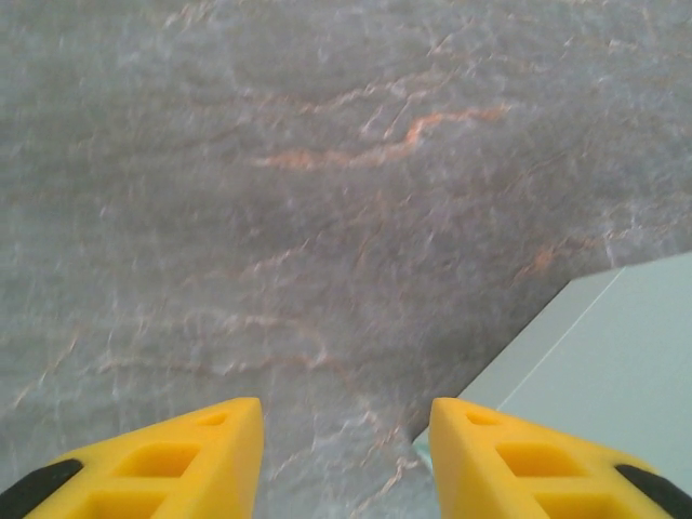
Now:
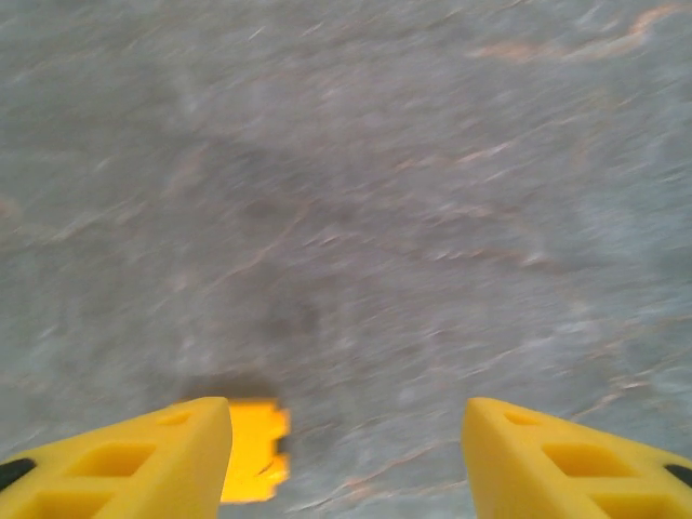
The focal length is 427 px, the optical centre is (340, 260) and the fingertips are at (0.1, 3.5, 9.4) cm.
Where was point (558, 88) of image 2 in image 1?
[342, 192]
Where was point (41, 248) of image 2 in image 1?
out of view
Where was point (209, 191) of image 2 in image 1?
out of view
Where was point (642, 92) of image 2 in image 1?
[418, 191]
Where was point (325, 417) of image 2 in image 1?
out of view
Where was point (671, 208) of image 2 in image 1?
[443, 296]
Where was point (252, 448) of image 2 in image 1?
out of view
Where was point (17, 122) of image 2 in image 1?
out of view
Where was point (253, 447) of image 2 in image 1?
out of view
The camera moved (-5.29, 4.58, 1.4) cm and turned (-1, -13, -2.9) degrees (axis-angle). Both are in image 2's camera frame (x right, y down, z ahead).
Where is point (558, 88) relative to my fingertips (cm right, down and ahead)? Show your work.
In image 1: (342, 192)
Lens distortion: small
Corrected for the turn = (342, 192) rotated by (1, 13, 2.9) degrees = (445, 185)
Parallax in x = 445 - 558 = -113 px
Pixels from centre = 445 - 340 = 105 px
Depth = (focal length * move right - pixels from centre * move ahead) / parallax = (427 * (-5.29) - 105 * 1.4) / (-113) = (-2258.83 - 147) / (-113) = -2405.83 / (-113) = 21.3 cm
Right of the camera ~ 11.0 cm
Down from the camera ~ -8.7 cm
Offset = (right, down, depth) - fingertips = (11.0, -8.7, 21.3) - (0.1, 3.5, 9.4) = (10.9, -12.2, 11.9) cm
Is that point where the fingertips would close? no
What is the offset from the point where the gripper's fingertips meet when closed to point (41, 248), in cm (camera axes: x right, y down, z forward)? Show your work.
In image 1: out of view, so can't triangulate
Depth by eye ~ 16.5 cm
Right of the camera ~ -11.7 cm
Down from the camera ~ -0.5 cm
Offset = (right, down, depth) - fingertips = (-11.7, -0.5, 16.5) - (0.1, 3.5, 9.4) = (-11.8, -4.0, 7.1) cm
Is that point where the fingertips would close? no
